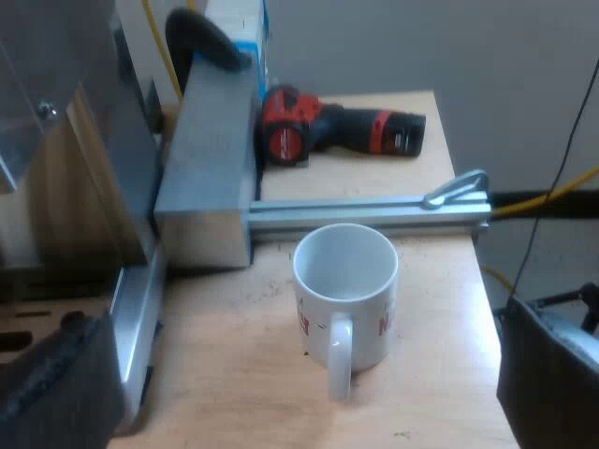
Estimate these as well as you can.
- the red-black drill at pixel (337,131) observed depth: 66.2 cm
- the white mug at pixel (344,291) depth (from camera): 49.9 cm
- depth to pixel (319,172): 65.6 cm
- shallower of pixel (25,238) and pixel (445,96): pixel (25,238)
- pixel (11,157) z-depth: 30.2 cm
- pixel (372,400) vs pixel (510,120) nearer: pixel (372,400)
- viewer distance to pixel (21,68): 31.6 cm
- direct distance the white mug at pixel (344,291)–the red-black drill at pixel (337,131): 23.5 cm
